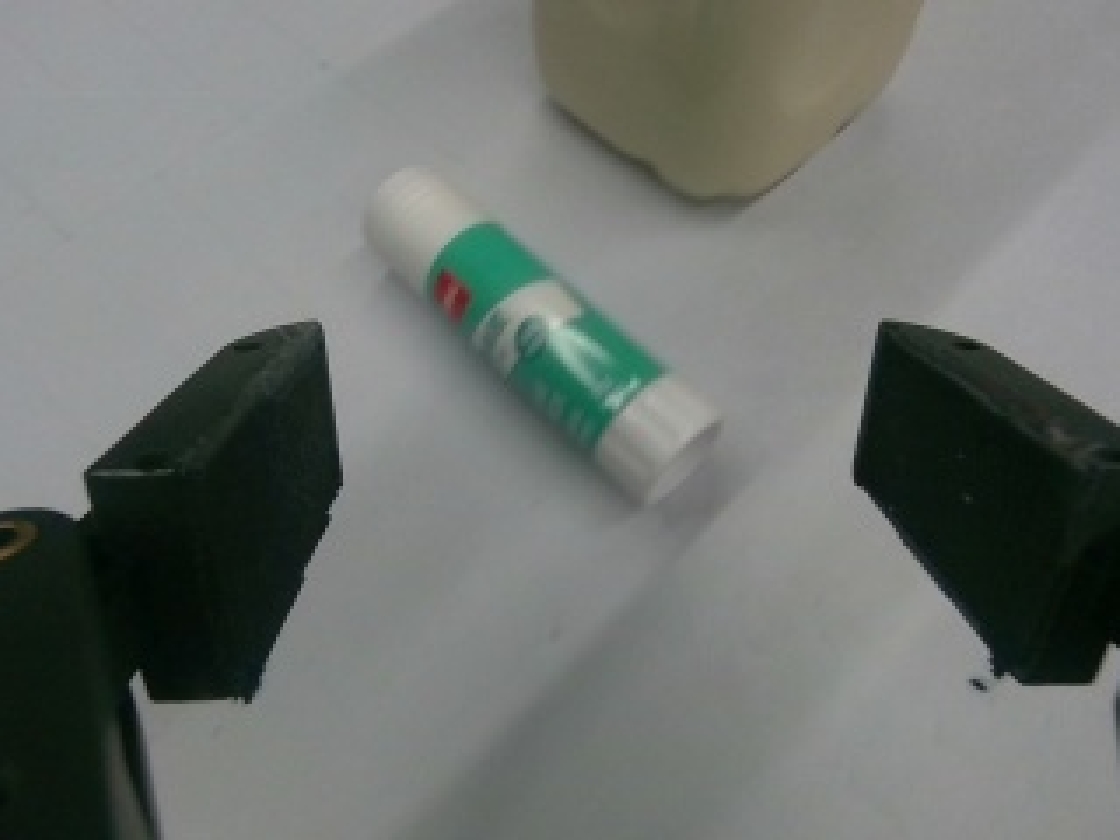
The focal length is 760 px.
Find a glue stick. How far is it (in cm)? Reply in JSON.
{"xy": [547, 330], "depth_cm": 16.1}
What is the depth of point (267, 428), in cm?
8.7
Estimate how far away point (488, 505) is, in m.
0.17
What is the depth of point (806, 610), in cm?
15.8
